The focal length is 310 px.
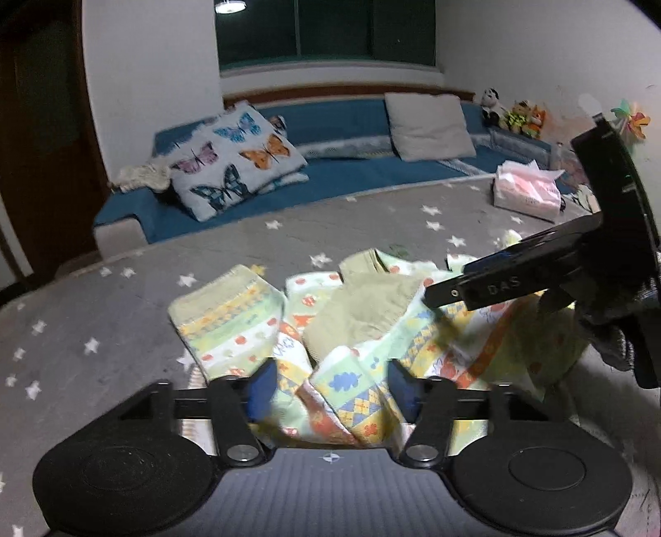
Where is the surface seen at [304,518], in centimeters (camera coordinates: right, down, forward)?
(-0.5, 3.9, 4.2)

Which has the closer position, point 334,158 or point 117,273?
point 117,273

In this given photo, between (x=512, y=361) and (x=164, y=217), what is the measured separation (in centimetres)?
132.7

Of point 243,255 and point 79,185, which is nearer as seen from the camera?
point 243,255

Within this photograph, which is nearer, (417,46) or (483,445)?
(483,445)

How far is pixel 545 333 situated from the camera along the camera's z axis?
0.199m

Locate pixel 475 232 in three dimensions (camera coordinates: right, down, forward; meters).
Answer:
(0.199, -0.081, 0.393)

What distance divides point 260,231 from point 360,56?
2593 millimetres

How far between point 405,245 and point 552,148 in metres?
1.910

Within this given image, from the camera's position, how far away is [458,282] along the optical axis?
19.4 cm

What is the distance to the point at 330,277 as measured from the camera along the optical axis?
310 mm

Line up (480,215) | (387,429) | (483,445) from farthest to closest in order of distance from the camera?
(480,215)
(387,429)
(483,445)

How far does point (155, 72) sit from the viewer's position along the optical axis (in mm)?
1154

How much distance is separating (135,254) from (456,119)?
6.794ft

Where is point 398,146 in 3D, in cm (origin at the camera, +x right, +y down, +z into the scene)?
(40.9, -89.6, 173.5)

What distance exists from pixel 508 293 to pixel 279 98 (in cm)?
202.4

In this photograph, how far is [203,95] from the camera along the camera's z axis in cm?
136.5

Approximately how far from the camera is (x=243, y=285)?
0.307m

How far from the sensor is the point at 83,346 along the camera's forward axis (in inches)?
9.89

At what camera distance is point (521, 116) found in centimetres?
170.4

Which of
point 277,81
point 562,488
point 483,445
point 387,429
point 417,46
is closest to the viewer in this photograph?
point 562,488

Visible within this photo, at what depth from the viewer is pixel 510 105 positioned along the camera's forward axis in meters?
1.786

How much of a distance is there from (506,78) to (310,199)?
1991 millimetres
